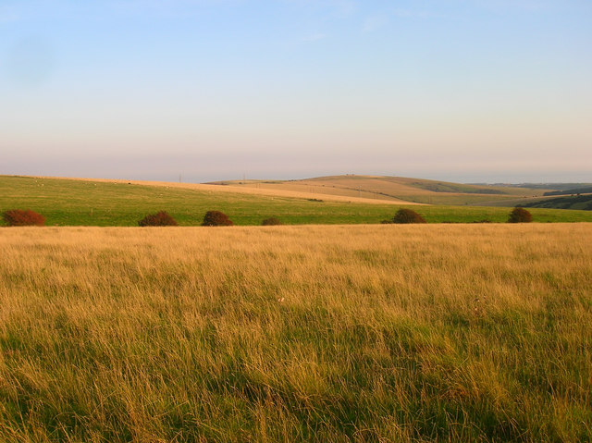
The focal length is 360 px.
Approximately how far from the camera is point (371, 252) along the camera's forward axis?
11.4 m

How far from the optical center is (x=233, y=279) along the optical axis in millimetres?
7133

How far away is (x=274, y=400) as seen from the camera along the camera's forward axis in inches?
118

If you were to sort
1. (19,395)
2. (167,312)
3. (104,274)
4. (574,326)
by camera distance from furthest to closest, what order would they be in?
(104,274), (167,312), (574,326), (19,395)

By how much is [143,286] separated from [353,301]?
3.88 meters

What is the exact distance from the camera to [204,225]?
3294 centimetres

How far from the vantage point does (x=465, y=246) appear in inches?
502

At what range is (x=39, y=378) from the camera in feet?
10.6

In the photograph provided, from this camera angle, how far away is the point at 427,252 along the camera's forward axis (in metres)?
11.2

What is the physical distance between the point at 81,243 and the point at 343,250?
9381 millimetres

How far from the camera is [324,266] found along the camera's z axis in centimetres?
852

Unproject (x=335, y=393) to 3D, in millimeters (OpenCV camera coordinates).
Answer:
(320, 1399, 2938)

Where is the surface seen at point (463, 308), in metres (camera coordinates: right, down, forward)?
(2.40, 1.24, 5.16)

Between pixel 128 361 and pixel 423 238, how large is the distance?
1491 centimetres

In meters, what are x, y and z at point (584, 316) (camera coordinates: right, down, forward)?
(3.77, 1.25, 4.73)

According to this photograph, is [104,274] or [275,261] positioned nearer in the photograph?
[104,274]

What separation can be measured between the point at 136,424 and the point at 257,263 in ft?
21.1

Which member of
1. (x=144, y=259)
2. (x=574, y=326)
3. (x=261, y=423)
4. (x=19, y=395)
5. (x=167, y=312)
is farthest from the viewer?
(x=144, y=259)

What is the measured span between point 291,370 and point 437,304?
3088mm

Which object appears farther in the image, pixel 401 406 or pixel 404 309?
pixel 404 309

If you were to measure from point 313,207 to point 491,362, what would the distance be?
57.2 meters

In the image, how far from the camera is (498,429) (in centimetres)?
257

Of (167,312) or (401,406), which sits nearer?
(401,406)
